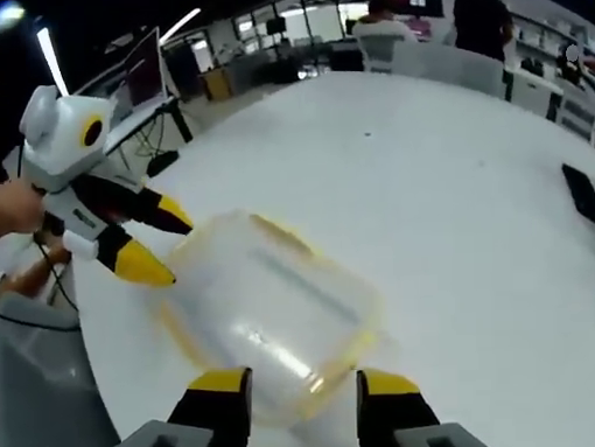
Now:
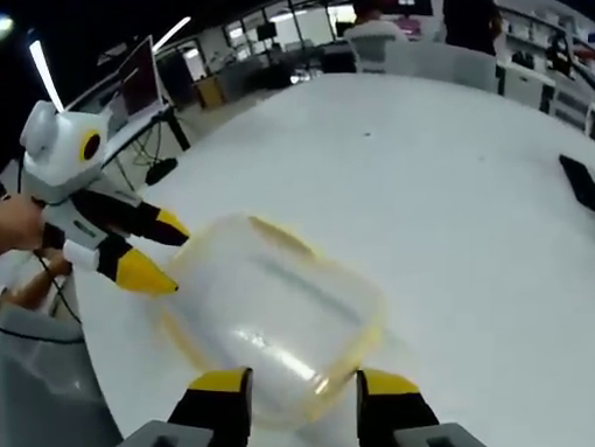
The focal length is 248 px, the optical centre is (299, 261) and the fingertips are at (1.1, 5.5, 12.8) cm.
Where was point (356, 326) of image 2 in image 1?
[354, 325]
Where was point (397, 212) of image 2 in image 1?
[393, 214]
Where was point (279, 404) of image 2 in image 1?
[275, 402]
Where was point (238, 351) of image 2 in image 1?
[237, 349]
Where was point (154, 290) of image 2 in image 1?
[153, 281]
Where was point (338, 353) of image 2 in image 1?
[335, 351]
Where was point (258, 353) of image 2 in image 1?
[256, 350]
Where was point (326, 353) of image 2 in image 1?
[322, 351]
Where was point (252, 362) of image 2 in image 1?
[251, 360]
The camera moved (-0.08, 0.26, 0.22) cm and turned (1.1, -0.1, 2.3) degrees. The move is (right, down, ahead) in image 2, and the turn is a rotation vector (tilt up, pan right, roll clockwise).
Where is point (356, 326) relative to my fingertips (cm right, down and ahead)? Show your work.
In image 1: (354, 325)
Lens distortion: small
Without the rotation = (354, 325) rotated by (-1.1, 0.1, -2.3) degrees = (357, 328)
Parallax in y = 328 - 326 = 2 px, too small to triangulate
Estimated depth: about 18.9 cm
Right of the camera: about 4.5 cm
Down from the camera: about 5.1 cm
Offset = (right, down, depth) - fingertips = (4.5, 5.1, 18.9) - (1.1, 5.5, 12.8) = (3.4, -0.4, 6.1) cm
Between the fingers? no
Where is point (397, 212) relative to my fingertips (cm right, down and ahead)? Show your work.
In image 1: (393, 214)
Lens distortion: small
Without the rotation = (393, 214) rotated by (-1.1, 0.1, -2.3) degrees = (391, 215)
Parallax in x = 391 - 397 = -6 px, too small to triangulate
Estimated depth: about 26.7 cm
Right of the camera: about 11.3 cm
Down from the camera: about -5.6 cm
Offset = (right, down, depth) - fingertips = (11.3, -5.6, 26.7) - (1.1, 5.5, 12.8) = (10.2, -11.1, 13.9) cm
Between the fingers? no
